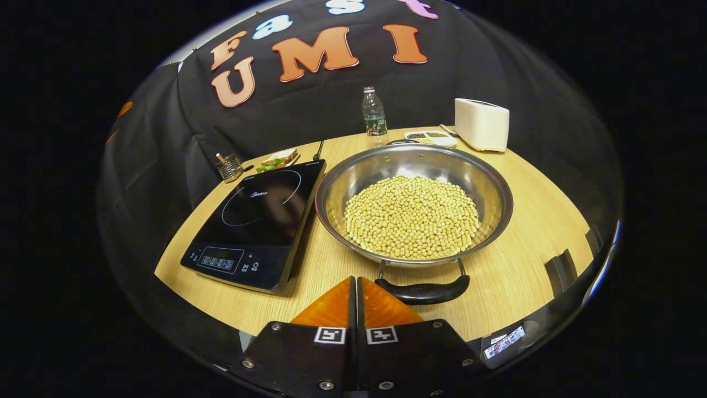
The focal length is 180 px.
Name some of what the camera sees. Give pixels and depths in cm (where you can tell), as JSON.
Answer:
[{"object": "small glass holder", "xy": [228, 167]}, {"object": "black induction cooktop", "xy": [257, 221], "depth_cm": 25.5}, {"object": "wooden table", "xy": [513, 276]}, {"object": "water bottle", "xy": [374, 115]}, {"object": "white toaster", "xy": [481, 124], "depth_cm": 34.0}, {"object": "steel pot", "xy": [414, 204], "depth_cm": 25.9}]

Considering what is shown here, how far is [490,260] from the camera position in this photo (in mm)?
168

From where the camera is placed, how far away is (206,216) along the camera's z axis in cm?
40.2

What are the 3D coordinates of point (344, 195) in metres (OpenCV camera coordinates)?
(-0.014, -0.015, 0.281)

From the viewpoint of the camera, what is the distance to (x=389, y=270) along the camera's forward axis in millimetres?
197

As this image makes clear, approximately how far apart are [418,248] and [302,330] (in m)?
0.176

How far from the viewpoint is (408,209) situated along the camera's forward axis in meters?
0.256

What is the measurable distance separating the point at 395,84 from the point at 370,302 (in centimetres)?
85.1

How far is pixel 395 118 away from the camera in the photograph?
0.718m

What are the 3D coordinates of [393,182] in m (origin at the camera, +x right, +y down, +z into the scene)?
(0.071, -0.043, 0.307)

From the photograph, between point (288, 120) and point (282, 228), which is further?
point (288, 120)

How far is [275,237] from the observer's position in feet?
0.721

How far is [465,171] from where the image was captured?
0.249 metres

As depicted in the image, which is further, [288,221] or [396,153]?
[396,153]

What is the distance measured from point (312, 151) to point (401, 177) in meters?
0.450

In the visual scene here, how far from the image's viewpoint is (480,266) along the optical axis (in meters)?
0.167

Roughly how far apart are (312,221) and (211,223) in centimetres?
22.8

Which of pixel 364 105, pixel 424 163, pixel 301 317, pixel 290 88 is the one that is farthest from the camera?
pixel 290 88
